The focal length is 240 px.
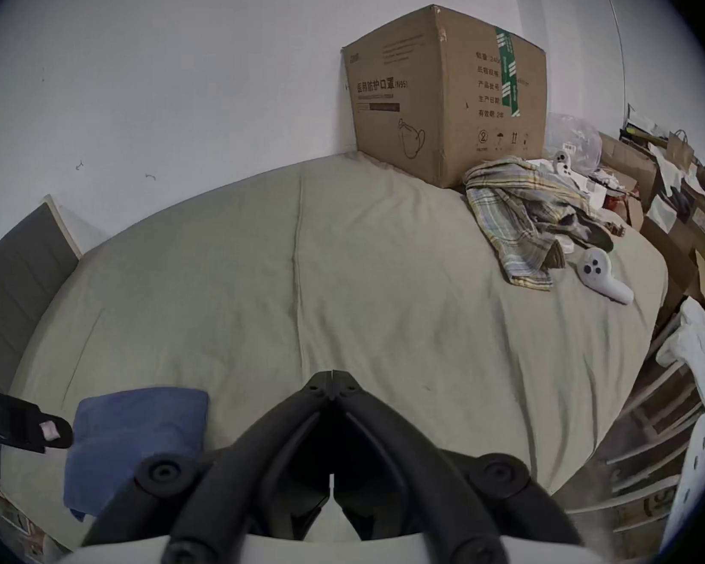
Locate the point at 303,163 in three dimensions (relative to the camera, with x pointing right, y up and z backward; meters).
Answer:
(-0.197, 0.491, -0.917)

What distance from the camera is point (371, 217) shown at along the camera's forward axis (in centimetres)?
48.8

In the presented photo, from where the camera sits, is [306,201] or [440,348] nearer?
[440,348]

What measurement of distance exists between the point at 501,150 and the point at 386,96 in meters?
0.403

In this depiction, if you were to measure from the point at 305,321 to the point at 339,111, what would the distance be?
989 mm

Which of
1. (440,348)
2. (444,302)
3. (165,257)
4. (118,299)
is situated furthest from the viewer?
(165,257)

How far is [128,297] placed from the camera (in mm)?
376

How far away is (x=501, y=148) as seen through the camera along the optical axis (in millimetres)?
575

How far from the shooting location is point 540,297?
0.288m

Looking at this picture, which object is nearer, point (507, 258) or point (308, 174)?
point (507, 258)

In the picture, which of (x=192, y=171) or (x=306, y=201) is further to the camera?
(x=192, y=171)

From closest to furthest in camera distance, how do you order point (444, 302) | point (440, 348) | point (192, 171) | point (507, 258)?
point (440, 348)
point (444, 302)
point (507, 258)
point (192, 171)

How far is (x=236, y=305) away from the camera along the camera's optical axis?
0.332 m

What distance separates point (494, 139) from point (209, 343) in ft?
2.711

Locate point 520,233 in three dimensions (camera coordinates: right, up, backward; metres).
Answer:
(0.318, 0.087, -0.383)

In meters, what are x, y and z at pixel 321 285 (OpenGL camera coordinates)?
(-0.045, -0.005, -0.350)

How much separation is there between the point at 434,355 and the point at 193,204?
0.933 meters

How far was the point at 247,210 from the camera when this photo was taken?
59.9 centimetres

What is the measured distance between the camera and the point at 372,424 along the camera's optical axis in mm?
72

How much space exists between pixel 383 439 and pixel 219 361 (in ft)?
0.872

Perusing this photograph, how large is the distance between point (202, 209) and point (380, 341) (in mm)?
742

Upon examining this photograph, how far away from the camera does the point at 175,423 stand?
0.180 meters

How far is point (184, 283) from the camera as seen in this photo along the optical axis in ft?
1.272
